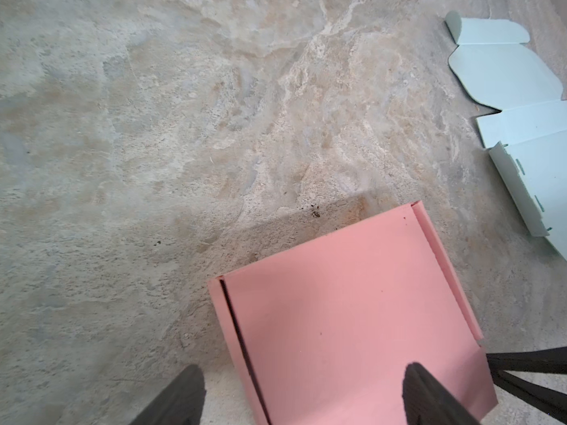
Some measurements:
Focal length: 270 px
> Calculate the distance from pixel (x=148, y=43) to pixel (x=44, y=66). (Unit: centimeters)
6.9cm
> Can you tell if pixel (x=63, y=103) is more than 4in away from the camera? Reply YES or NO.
YES
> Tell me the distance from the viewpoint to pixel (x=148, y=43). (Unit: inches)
8.9in
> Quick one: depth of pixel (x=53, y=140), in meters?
0.186m
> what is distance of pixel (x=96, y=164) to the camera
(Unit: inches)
7.4in
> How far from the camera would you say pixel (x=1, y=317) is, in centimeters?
15.2cm
